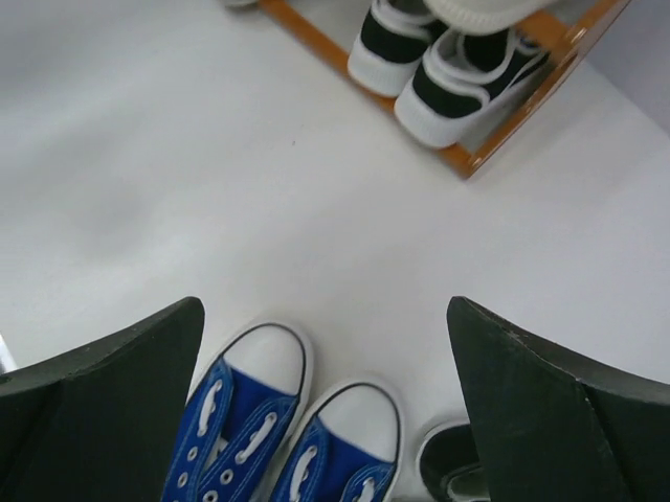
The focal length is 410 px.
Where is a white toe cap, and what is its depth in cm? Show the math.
Pixel: (270, 355)
Endpoints: (239, 338), (304, 371)
Apparent span = √((304 − 239)² + (371 − 338)²) = 73 px
Real span ≈ 6.2 cm
Depth = focal length × real span ÷ apparent span = 410 × 6.2 ÷ 73 = 34.8 cm
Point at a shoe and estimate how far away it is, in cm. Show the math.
Pixel: (345, 455)
Endpoints: (291, 440), (402, 440)
Apparent span = 402 − 291 = 111 px
Real span ≈ 8.8 cm
Depth = focal length × real span ÷ apparent span = 410 × 8.8 ÷ 111 = 32.5 cm
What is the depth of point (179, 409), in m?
0.13
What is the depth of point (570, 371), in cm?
8.4
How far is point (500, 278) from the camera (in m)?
0.41
